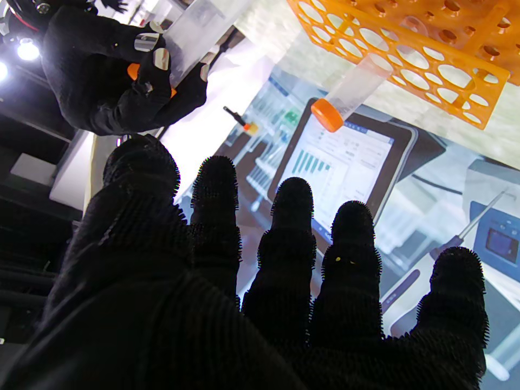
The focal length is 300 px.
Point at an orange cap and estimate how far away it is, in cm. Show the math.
Location: (324, 111)
Opposite edges: (315, 102), (339, 128)
Size in pixels = √((339 − 315)² + (128 − 102)²) = 35 px
Actual size ≈ 3.3 cm
Depth = focal length × actual size / size in pixels = 300 × 3.3 / 35 = 28.3 cm
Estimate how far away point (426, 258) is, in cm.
58.4
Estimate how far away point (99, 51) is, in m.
0.198
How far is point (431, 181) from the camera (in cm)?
64.6
